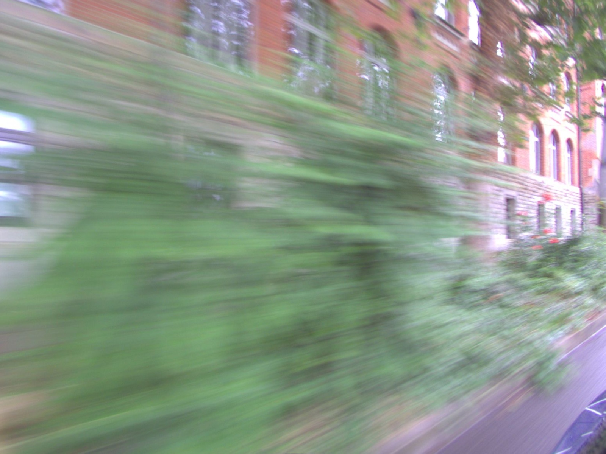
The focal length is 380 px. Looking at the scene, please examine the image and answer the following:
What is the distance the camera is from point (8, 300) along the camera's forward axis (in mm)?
1333

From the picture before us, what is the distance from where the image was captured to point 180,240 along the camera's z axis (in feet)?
5.74

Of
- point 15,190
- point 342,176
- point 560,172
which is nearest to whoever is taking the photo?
point 15,190

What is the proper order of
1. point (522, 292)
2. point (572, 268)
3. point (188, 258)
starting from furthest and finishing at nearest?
point (572, 268)
point (522, 292)
point (188, 258)

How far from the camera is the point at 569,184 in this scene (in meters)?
22.7

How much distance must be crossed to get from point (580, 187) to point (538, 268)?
20874 millimetres

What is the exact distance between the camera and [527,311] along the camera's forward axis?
6979 millimetres

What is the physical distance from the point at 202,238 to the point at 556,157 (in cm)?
2565

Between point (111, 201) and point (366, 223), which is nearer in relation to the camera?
point (366, 223)

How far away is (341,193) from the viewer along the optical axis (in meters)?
2.76

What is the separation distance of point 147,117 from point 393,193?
6.54 ft

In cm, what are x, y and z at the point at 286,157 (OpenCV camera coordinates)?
(-10, -42, 235)

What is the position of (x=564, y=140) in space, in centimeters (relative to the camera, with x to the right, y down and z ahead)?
(1547, -492, 2248)

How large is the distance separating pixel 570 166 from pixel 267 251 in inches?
1104

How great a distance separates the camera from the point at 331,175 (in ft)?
8.45

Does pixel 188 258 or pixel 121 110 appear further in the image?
pixel 188 258

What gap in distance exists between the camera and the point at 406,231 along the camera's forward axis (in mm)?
2749

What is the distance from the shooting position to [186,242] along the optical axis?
6.34ft

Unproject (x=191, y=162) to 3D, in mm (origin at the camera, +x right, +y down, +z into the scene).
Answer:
(-667, -374, 2240)

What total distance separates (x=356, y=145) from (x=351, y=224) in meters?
0.58

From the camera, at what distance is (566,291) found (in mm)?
6504

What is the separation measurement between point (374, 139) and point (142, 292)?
17.9 ft

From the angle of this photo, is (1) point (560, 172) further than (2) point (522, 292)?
Yes
